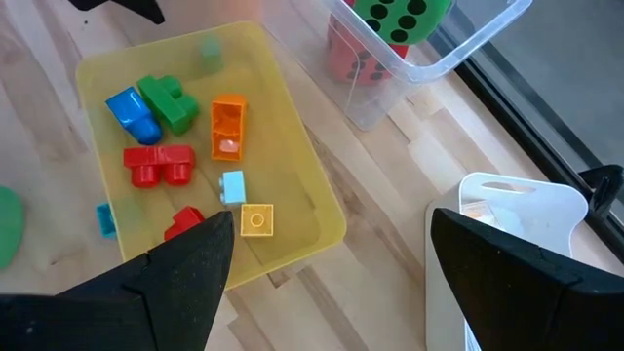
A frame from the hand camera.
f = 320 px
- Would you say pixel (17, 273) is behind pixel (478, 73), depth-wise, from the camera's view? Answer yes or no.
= no
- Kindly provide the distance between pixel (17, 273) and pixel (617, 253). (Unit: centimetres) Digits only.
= 67.0
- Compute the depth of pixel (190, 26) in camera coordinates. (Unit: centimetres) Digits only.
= 40.7
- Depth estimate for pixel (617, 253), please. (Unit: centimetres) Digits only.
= 39.7
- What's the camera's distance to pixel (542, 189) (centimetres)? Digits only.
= 32.4
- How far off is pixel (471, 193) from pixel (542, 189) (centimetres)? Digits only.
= 6.7
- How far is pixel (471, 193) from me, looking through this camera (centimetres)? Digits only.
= 34.7
